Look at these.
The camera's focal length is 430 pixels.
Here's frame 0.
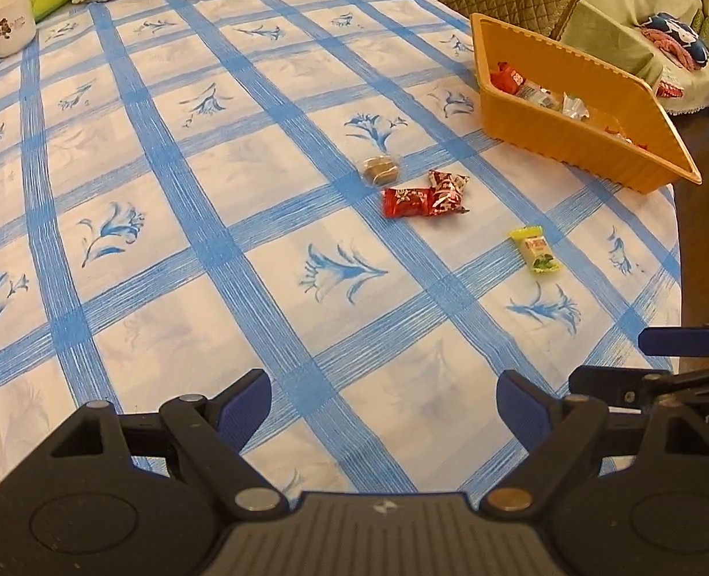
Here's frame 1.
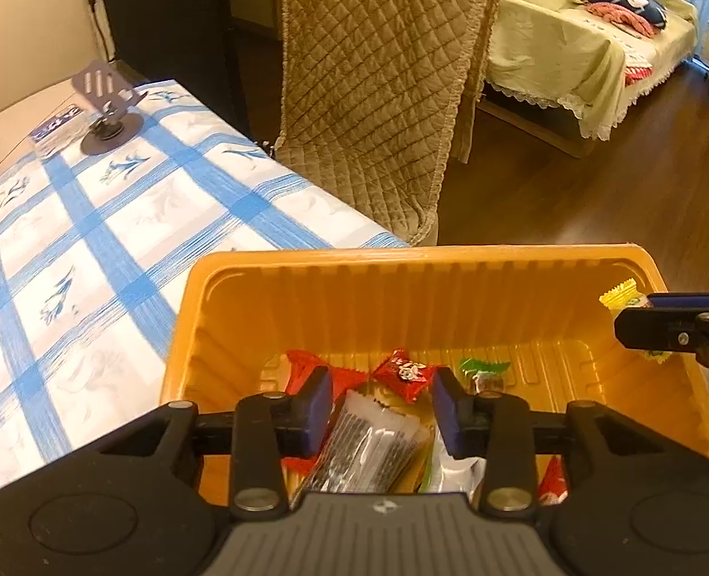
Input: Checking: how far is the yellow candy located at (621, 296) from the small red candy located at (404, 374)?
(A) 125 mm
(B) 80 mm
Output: (A) 125 mm
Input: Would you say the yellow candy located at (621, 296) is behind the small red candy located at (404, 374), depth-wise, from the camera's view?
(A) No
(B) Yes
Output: (A) No
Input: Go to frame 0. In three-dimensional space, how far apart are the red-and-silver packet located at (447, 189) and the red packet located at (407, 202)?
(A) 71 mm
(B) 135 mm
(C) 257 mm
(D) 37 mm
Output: (D) 37 mm
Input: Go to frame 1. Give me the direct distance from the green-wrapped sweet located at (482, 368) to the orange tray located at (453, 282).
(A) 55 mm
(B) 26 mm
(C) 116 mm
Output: (A) 55 mm
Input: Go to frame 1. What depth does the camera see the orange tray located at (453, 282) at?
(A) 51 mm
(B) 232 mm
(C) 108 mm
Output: (B) 232 mm
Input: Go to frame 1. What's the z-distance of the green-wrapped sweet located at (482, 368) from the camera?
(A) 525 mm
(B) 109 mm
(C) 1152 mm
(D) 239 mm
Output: (D) 239 mm
